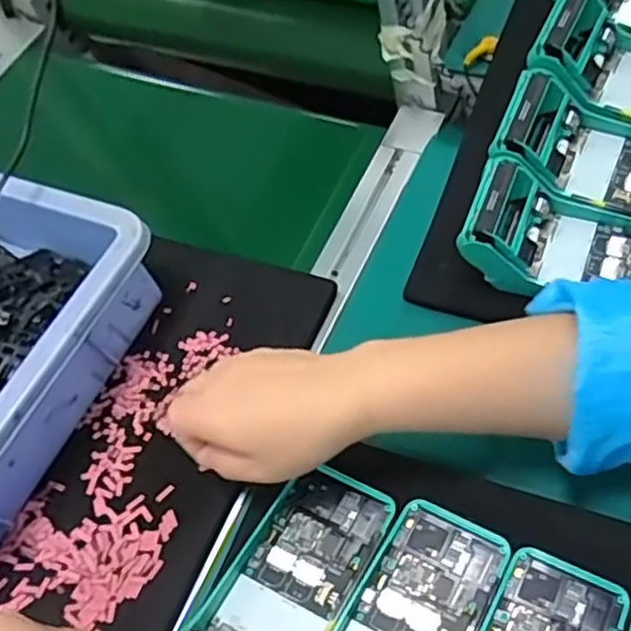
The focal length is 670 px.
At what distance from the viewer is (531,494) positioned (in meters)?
0.41

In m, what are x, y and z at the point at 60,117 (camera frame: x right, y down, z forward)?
(-0.274, -0.217, 0.869)

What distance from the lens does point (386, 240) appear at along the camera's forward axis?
0.59 metres

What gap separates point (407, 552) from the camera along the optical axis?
1.307 ft

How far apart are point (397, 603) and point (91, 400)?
270 mm

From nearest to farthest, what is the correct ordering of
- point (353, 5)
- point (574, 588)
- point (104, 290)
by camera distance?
point (574, 588) → point (104, 290) → point (353, 5)

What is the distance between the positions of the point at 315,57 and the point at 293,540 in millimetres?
502

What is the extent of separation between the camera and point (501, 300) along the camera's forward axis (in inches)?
19.25

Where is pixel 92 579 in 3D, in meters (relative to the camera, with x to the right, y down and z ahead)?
(-0.138, 0.171, 0.453)

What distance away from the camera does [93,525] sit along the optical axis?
18.73 inches

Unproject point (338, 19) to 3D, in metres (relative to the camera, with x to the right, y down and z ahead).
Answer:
(0.031, -0.284, 0.696)

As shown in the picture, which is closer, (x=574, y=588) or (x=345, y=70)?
(x=574, y=588)

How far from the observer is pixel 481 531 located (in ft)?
1.28

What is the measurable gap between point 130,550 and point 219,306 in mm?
192

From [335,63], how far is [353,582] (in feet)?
1.72

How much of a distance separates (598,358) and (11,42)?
0.70 metres

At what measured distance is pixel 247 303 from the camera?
548mm

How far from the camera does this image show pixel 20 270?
592 millimetres

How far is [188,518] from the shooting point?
0.46 meters

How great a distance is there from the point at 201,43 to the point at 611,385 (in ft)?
1.99

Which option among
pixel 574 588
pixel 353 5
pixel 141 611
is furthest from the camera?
pixel 353 5

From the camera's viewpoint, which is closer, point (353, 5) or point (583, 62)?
point (583, 62)
